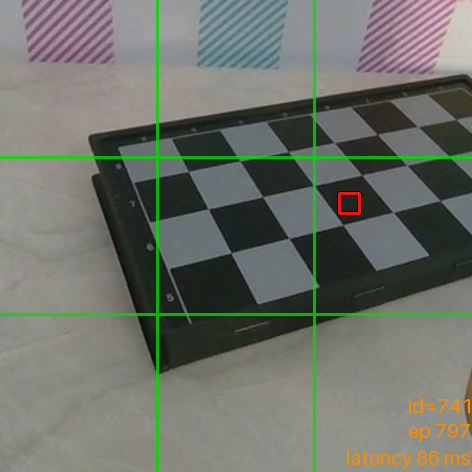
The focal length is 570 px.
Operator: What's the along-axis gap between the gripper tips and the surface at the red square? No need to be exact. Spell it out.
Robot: twenty-seven centimetres
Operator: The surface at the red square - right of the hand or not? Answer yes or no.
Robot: yes
